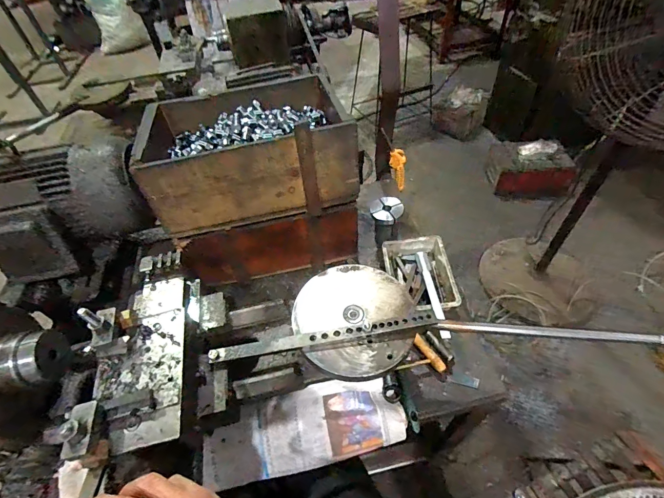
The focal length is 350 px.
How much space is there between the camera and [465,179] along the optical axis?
84.93 inches

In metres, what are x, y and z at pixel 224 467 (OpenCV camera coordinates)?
(-0.169, 0.344, 0.537)

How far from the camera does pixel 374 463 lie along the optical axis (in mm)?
983

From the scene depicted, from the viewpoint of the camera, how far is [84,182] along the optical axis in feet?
2.144

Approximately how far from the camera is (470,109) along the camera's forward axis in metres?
2.312

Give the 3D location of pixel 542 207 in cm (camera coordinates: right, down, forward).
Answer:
(113.6, -22.2, 189.8)

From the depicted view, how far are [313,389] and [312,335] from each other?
120mm

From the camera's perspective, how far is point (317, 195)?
2.040 feet

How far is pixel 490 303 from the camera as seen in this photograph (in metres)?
1.457

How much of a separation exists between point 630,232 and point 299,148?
6.091 feet

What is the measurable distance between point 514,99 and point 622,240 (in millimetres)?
1003

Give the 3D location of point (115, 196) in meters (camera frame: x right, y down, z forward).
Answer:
(-0.459, -0.110, 0.729)

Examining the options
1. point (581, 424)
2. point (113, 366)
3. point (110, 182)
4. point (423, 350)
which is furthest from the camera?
point (581, 424)

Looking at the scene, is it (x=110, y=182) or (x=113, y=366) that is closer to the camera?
(x=113, y=366)

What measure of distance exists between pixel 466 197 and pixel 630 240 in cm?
79.0

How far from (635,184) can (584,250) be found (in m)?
0.452

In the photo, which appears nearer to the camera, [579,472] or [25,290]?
[579,472]

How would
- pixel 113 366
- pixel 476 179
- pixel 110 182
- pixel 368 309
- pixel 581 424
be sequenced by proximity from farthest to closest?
pixel 476 179, pixel 581 424, pixel 110 182, pixel 368 309, pixel 113 366

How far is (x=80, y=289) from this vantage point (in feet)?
2.334

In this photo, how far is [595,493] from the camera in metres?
0.525

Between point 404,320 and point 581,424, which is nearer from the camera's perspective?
point 404,320

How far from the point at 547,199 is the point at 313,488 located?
6.260 ft

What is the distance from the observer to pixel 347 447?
1.765 ft
